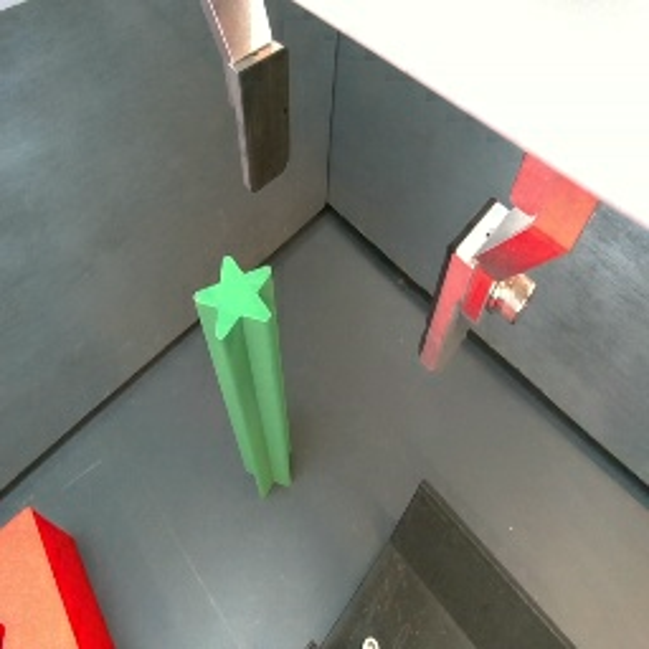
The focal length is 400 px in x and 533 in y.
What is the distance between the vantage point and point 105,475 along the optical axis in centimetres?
28.9

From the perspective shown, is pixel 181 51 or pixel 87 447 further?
pixel 181 51

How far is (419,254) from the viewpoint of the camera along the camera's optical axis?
13.99 inches

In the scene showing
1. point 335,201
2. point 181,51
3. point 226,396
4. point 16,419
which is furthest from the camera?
point 335,201

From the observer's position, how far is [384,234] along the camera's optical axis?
1.227 ft

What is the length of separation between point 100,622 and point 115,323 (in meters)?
0.156

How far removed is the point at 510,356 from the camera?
31.6 centimetres

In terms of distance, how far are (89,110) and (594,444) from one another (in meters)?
0.424

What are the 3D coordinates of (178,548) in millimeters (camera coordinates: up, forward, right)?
(-112, 266, -93)

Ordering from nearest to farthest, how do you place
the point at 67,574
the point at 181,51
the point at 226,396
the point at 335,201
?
the point at 226,396 → the point at 67,574 → the point at 181,51 → the point at 335,201

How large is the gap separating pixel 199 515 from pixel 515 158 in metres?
0.315

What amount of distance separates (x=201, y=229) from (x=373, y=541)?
0.232 m

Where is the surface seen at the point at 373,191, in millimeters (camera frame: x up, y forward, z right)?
(97, 379, 55)

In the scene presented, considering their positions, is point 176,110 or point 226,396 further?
point 176,110

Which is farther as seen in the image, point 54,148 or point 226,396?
point 54,148

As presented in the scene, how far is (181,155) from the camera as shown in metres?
0.329

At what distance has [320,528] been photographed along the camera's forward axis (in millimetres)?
272

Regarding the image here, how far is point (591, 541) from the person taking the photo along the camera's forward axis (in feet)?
0.873

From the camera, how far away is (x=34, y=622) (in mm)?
203

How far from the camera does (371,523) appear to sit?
0.273 m

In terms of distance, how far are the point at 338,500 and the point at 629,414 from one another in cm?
21.0

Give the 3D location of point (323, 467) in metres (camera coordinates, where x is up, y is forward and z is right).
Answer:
(-0.077, 0.291, 0.005)

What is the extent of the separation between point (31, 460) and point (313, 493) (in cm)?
20.4
